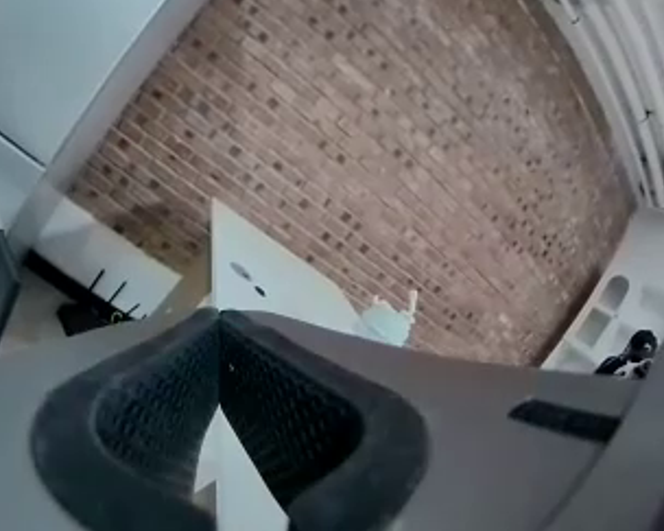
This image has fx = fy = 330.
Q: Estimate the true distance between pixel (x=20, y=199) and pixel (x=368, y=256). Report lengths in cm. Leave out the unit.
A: 145
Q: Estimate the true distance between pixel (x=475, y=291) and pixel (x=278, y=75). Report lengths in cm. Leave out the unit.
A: 169
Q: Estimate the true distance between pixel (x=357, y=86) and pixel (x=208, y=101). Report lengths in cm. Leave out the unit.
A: 63
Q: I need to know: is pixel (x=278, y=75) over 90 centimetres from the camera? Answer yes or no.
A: yes
